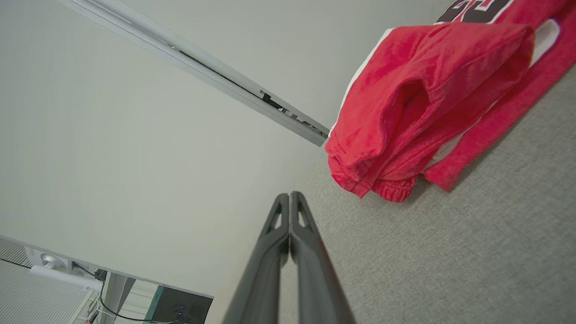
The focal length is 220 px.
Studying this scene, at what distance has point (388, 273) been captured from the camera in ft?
0.594

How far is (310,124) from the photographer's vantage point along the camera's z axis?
0.715 metres

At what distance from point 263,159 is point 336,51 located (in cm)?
38.6

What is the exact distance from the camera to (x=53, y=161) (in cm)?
69.4

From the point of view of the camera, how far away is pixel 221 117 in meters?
0.674

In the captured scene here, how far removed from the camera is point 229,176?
769mm

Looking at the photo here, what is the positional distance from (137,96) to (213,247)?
0.605 m

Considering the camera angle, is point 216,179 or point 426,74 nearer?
point 426,74

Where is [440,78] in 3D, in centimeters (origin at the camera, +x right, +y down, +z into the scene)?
(10.3, -6.8, 14.6)

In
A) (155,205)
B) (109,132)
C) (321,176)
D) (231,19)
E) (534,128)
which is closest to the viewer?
(534,128)

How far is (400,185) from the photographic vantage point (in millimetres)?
190

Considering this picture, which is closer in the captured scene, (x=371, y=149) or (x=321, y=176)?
(x=371, y=149)

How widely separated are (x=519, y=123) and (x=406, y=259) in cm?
12.5

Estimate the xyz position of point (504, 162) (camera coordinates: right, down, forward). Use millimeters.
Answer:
(146, -12, 145)

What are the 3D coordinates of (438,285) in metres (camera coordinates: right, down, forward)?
(0.102, 0.071, 0.147)

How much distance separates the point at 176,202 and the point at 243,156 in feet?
1.011

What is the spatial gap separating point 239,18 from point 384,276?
0.657 m

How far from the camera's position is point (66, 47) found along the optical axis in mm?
559

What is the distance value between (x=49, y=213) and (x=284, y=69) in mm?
983

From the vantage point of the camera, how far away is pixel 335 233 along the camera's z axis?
0.263 m

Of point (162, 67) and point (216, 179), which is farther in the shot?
point (216, 179)

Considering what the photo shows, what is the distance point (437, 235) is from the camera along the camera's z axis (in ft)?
0.530

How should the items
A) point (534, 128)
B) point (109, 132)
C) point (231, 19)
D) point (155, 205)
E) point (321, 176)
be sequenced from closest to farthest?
point (534, 128)
point (321, 176)
point (231, 19)
point (109, 132)
point (155, 205)
